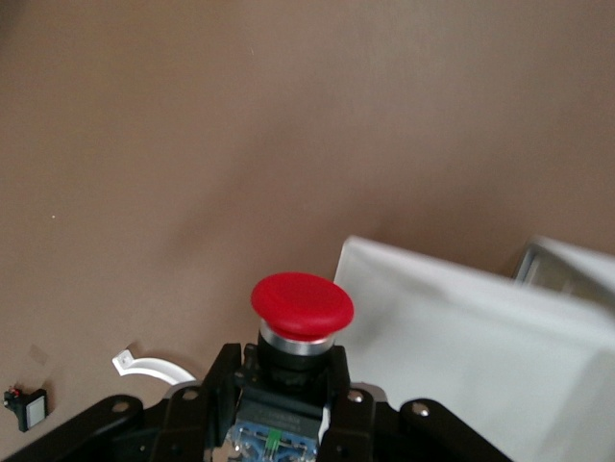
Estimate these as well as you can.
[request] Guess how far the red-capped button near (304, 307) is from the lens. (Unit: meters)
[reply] 0.134 meters
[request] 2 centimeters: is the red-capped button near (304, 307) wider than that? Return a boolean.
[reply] true
